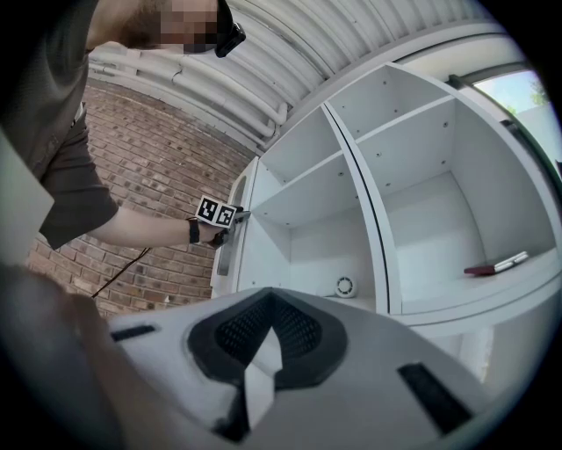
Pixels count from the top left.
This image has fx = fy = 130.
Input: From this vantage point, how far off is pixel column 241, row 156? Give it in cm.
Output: 113.9 cm
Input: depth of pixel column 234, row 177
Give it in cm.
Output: 102.3 cm
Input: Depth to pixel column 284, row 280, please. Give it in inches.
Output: 21.2 in
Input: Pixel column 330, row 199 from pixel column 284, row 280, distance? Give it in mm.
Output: 374 mm
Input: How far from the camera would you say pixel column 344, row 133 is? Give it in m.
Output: 0.257 m
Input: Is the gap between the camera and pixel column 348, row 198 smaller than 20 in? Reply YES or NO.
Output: YES
